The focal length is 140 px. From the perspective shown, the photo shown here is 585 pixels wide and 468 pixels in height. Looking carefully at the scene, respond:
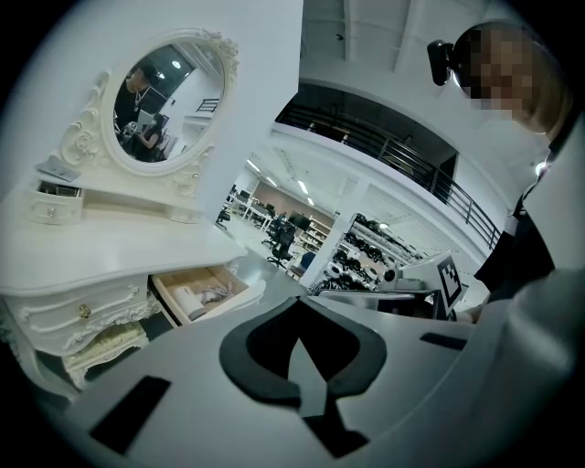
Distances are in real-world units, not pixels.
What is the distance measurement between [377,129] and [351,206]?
11.376 ft

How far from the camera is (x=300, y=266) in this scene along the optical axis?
3.305 meters

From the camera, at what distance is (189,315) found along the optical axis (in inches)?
11.49

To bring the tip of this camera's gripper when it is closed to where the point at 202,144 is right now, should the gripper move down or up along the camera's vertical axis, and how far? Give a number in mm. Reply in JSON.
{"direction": "up", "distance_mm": 493}

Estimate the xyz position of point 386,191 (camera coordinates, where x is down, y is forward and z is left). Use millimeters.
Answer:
(-811, 2425, -1861)

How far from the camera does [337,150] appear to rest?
2.538m

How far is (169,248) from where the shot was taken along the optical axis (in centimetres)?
37.0

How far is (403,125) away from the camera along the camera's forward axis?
2.876 metres

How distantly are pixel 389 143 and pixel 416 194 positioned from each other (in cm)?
144.8

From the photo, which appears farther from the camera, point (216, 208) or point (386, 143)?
point (386, 143)

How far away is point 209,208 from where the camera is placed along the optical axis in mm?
867

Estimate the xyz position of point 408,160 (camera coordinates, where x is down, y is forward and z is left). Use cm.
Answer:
(-173.0, 255.3, -276.6)

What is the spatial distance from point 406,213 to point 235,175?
3.658 m

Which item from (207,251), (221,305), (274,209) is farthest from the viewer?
(274,209)

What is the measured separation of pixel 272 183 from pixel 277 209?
3.886ft

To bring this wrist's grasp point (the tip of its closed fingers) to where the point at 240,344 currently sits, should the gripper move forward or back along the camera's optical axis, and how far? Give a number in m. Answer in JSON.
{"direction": "back", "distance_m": 0.059}

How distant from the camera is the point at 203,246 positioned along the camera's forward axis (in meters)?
0.519

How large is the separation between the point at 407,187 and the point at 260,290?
3163 mm

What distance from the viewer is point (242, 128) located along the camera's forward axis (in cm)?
72.2

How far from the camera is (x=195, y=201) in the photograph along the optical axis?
2.263ft

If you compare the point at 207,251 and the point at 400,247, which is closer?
the point at 207,251

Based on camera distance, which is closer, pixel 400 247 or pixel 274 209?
pixel 400 247

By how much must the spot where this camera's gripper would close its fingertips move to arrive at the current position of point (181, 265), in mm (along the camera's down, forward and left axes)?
(54, 246, 362)

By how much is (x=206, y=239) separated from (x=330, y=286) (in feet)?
6.901

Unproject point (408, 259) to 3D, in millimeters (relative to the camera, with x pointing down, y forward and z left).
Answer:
(604, 2476, -2491)

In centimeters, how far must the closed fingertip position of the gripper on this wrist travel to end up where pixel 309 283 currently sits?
276.9

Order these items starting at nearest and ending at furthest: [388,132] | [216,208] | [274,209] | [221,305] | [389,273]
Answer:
[389,273] < [221,305] < [216,208] < [388,132] < [274,209]
